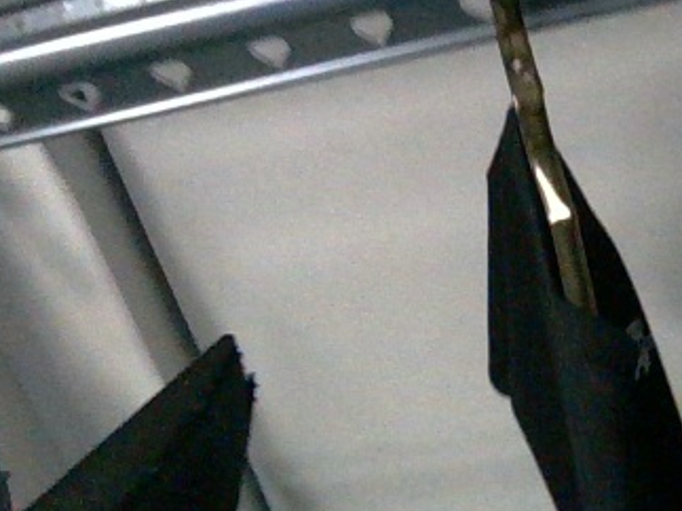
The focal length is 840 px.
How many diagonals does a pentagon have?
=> Five
How far are the gripper fingertips from the heart-punched rail at pixel x=410, y=15?
=> around 10.7 inches
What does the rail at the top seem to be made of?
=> Shiny metal
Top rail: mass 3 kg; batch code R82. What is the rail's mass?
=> 3 kg
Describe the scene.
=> A tilted, grainy view shows a pale, plain surface with a shiny rail of cut-out shapes running across the top. Two dark, pointed shapes come in from the bottom, and a thin brownish strip with a bright glint runs down over the right one. A pale fold or post with a dark edge slants down the left side.
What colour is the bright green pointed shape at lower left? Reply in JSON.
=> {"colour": "black", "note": "the pointed shape at lower left is black, not bright green"}
